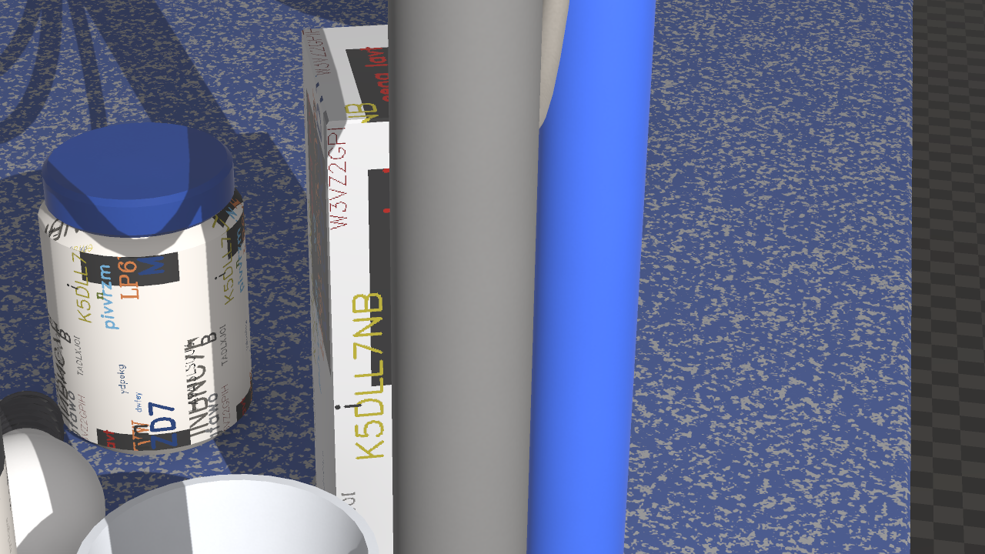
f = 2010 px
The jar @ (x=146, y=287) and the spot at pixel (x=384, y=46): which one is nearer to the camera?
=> the spot at pixel (x=384, y=46)
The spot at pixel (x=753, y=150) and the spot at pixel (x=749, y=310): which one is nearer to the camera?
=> the spot at pixel (x=749, y=310)
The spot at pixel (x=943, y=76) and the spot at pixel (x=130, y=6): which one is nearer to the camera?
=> the spot at pixel (x=130, y=6)
